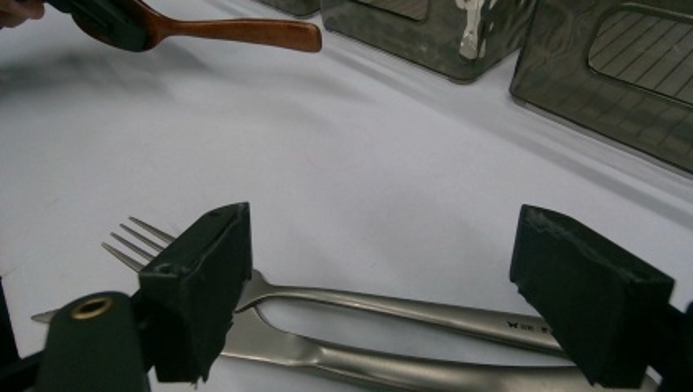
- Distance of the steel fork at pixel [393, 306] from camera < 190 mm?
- yes
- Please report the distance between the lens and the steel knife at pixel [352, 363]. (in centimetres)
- 12 cm
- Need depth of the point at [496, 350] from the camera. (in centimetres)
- 12 cm
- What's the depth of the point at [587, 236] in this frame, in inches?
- 3 in
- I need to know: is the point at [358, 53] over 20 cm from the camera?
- yes
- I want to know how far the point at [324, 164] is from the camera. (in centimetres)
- 19 cm
